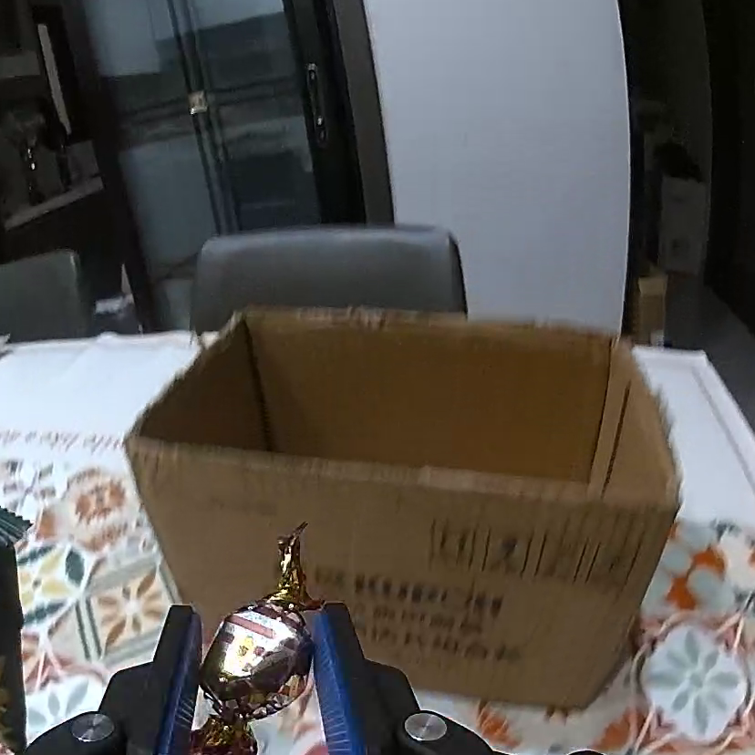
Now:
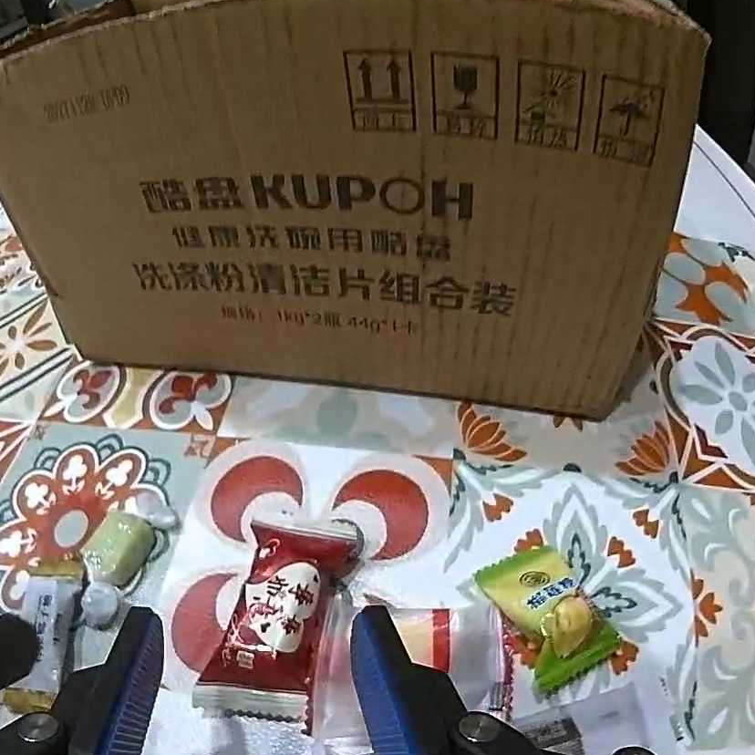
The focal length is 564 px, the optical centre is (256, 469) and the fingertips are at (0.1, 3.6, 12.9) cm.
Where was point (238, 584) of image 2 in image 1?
out of view
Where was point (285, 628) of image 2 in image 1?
out of view
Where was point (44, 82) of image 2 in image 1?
[210, 481]
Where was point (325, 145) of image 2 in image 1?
[408, 566]
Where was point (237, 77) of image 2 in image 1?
[357, 522]
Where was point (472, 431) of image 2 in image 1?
[486, 724]
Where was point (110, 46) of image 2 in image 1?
[270, 480]
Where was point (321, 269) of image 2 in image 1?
[392, 630]
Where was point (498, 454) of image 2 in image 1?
[503, 741]
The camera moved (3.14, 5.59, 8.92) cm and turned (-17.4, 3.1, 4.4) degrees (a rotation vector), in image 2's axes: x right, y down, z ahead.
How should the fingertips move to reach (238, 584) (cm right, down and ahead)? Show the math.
In image 1: out of view, so can't triangulate
Depth by eye ≈ 18.4 cm
Right of the camera = (x − centre x) × depth ÷ focal length = (238 − 256) × 18.4 ÷ 564 = -0.6 cm
Down from the camera = (y − centre y) × depth ÷ focal length = (584 − 469) × 18.4 ÷ 564 = 3.8 cm
Offset = (right, down, depth) − fingertips = (-0.6, 3.8, 18.4) − (0.1, 3.6, 12.9) = (-0.7, 0.2, 5.5) cm
Between the fingers? no
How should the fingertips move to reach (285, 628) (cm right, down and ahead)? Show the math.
In image 1: out of view, so can't triangulate
Depth by eye ≈ 15.3 cm
Right of the camera = (x − centre x) × depth ÷ focal length = (285 − 256) × 15.3 ÷ 564 = 0.8 cm
Down from the camera = (y − centre y) × depth ÷ focal length = (628 − 469) × 15.3 ÷ 564 = 4.3 cm
Offset = (right, down, depth) − fingertips = (0.8, 4.3, 15.3) − (0.1, 3.6, 12.9) = (0.7, 0.7, 2.4) cm
Between the fingers? no
